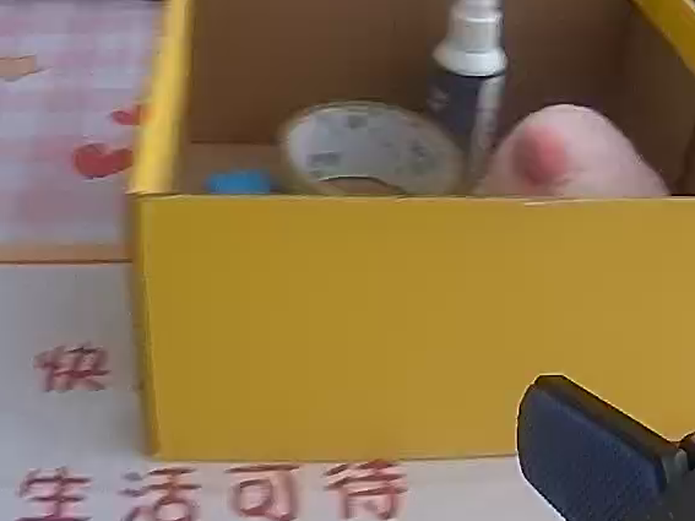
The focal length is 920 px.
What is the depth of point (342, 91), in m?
0.471
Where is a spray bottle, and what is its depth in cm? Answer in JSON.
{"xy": [468, 63], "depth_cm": 41.2}
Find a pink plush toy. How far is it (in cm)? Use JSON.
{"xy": [570, 155], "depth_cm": 35.0}
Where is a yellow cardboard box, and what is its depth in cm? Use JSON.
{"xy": [472, 308], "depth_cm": 27.3}
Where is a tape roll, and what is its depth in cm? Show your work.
Position in the image: (374, 155)
Edge pixels: (278, 146), (460, 149)
Size in the image = sqrt((460 - 278)^2 + (149 - 146)^2) = 182 px
True size: about 8.4 cm
Distance = focal length * true size / size in the image = 920 * 8.4 / 182 = 42.5 cm
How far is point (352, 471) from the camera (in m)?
0.315
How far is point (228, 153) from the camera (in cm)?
48.6
